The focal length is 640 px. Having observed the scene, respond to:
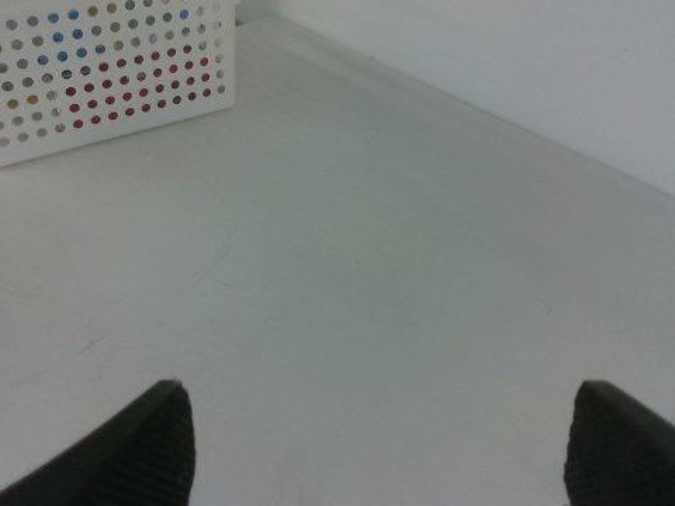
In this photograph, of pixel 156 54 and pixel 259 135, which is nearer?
pixel 156 54

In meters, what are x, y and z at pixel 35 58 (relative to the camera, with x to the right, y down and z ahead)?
(-0.244, -0.158, 0.524)

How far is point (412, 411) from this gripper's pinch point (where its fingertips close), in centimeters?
28.2

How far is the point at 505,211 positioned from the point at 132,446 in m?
0.49

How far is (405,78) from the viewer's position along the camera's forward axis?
73.7cm

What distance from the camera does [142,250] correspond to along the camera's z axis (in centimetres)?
50.2

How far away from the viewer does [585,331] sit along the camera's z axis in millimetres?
437

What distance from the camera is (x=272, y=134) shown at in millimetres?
634

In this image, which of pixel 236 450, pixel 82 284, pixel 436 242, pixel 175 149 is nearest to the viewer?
pixel 236 450

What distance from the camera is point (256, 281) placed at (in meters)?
0.48

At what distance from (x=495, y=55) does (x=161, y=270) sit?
41.0cm

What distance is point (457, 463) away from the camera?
1.195 feet

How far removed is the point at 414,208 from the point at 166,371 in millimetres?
248

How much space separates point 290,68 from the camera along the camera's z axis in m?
0.75

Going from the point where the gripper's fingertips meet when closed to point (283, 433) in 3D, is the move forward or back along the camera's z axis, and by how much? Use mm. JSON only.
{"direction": "forward", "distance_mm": 260}

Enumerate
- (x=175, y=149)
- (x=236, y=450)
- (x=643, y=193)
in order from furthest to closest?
(x=175, y=149) → (x=643, y=193) → (x=236, y=450)

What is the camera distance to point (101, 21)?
1.764ft

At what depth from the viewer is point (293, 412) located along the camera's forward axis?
1.277ft

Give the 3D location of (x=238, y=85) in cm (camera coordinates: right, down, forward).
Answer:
(-11.1, -18.8, 71.5)

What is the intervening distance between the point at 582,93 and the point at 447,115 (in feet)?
0.44

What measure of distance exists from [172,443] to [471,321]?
361 mm

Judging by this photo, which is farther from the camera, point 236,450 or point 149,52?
point 149,52

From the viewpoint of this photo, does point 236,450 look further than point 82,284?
No

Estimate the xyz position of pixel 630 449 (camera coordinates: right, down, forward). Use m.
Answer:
(0.043, 0.029, 0.094)

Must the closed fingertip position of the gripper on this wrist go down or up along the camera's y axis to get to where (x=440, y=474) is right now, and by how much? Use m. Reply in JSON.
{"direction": "down", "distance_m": 0.094}

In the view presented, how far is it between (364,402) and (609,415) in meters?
0.30

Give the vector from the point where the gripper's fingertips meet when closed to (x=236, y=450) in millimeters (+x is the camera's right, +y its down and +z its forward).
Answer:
(-67, 83, 251)
